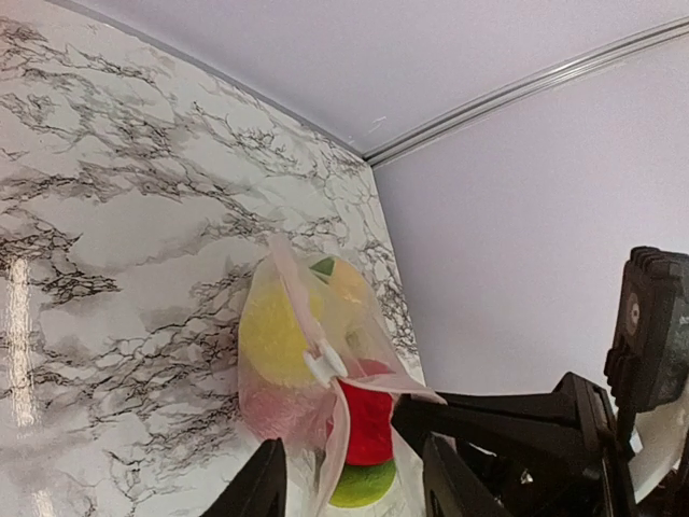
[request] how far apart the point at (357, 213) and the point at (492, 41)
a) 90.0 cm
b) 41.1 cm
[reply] b) 41.1 cm
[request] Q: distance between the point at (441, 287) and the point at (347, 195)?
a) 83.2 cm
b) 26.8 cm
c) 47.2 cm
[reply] b) 26.8 cm
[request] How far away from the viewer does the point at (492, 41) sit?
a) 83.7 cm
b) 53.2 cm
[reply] b) 53.2 cm
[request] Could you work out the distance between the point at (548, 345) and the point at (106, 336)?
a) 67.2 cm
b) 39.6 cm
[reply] a) 67.2 cm
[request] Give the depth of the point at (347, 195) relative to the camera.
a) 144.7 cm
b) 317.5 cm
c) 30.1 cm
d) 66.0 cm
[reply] d) 66.0 cm
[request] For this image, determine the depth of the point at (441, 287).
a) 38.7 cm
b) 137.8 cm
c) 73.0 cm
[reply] c) 73.0 cm
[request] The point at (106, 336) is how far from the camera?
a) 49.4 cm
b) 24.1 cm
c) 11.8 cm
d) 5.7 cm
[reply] b) 24.1 cm
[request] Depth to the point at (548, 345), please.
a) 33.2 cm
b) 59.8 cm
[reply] b) 59.8 cm
